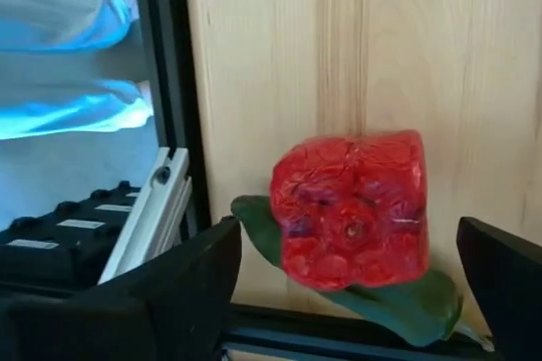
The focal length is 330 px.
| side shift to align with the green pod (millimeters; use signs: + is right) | +34 |
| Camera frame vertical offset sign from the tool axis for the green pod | down |
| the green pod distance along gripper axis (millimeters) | 23 |
